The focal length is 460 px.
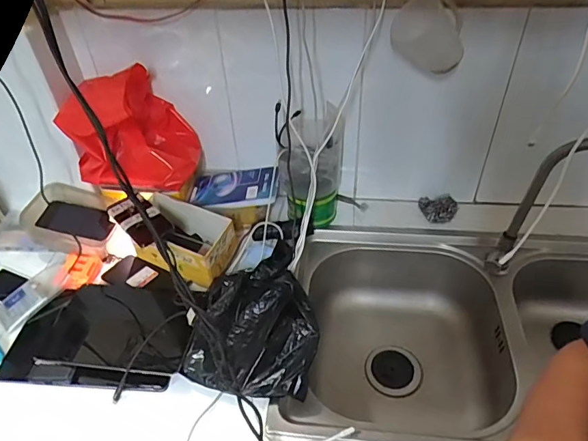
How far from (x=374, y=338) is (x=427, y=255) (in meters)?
0.194

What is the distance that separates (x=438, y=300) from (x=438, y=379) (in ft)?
0.489

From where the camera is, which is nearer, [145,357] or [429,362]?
[429,362]

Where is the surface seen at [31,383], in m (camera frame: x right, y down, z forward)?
(-0.397, 0.246, 0.689)

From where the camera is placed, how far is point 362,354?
889 millimetres

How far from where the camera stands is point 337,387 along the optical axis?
84.5 centimetres

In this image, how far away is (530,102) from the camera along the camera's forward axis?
0.883 m

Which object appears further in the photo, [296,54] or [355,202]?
[355,202]

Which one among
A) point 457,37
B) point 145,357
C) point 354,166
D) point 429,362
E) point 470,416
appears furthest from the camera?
point 145,357

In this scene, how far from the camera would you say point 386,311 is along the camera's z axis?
932 millimetres

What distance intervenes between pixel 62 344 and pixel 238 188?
0.610 metres

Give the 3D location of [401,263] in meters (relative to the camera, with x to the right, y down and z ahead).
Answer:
(0.209, 0.083, 0.897)

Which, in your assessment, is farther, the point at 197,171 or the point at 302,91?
the point at 197,171

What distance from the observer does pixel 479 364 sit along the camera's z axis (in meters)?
0.847

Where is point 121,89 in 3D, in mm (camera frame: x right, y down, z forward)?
(-269, -206, 715)

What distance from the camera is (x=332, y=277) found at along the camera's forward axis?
92.7cm

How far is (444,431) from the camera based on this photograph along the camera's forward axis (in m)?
0.780

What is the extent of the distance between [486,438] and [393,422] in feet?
0.697

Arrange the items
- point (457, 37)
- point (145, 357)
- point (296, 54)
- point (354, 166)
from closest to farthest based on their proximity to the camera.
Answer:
point (457, 37), point (296, 54), point (354, 166), point (145, 357)

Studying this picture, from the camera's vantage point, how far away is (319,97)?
78.0 centimetres

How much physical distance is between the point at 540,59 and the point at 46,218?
36.78 inches

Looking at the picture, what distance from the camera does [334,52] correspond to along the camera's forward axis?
29.10 inches

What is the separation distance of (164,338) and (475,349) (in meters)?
0.739
